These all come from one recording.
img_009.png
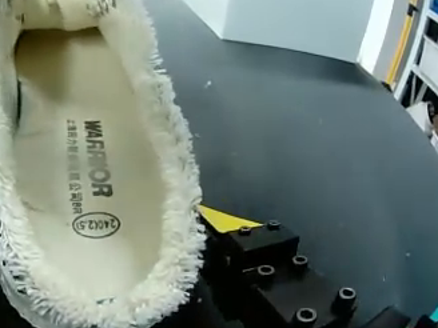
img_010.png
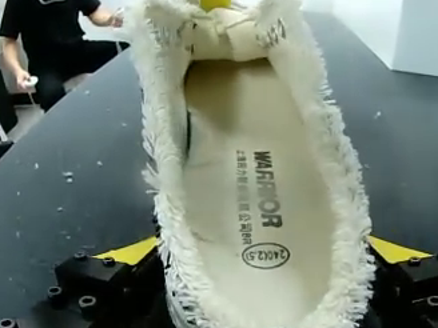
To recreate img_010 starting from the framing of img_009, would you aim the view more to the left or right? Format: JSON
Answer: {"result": "left"}
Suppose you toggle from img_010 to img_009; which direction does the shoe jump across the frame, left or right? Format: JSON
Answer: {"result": "left"}
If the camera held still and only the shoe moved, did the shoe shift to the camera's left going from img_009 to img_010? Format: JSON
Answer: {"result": "no"}
